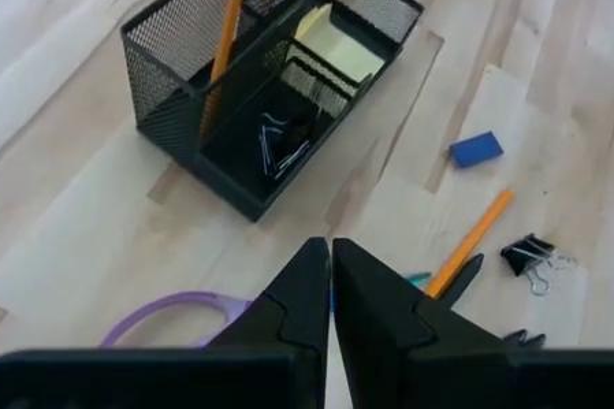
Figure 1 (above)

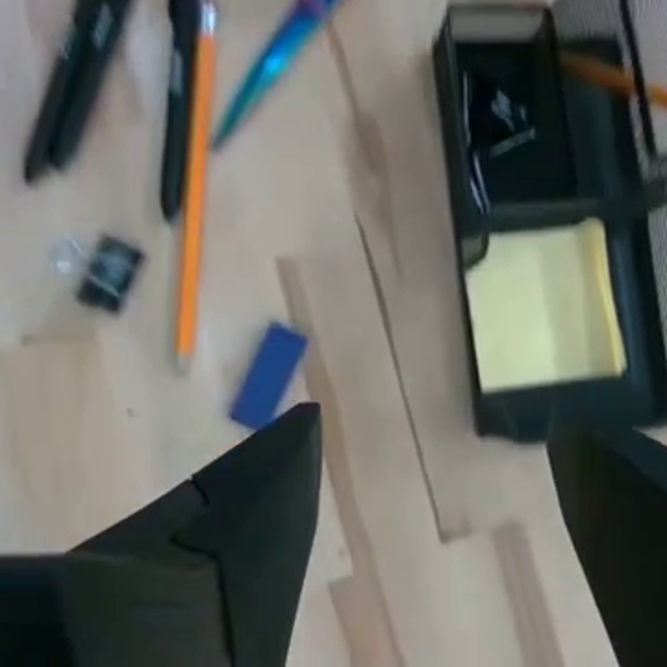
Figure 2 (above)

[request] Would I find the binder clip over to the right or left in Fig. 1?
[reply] right
